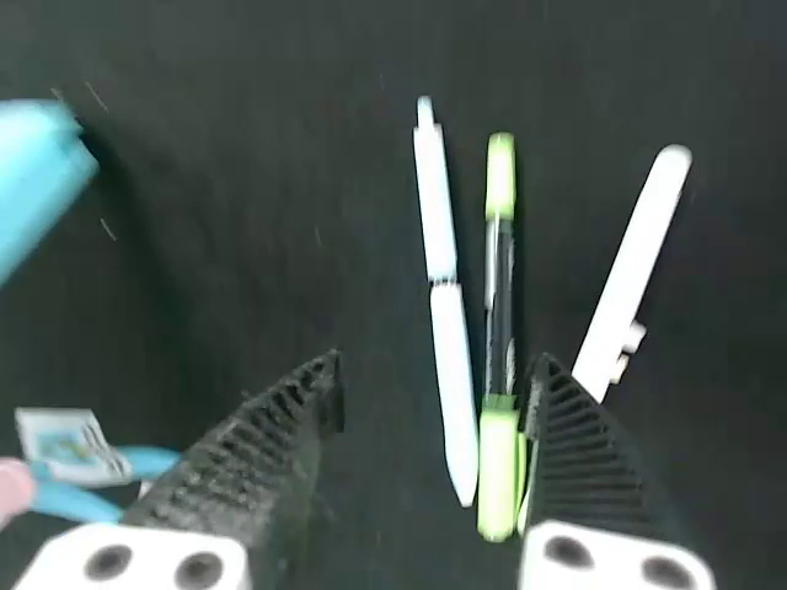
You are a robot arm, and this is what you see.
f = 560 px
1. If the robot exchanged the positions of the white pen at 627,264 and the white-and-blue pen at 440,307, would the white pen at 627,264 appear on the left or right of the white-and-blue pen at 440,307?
left
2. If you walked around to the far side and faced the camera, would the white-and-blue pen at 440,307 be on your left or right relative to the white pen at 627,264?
right
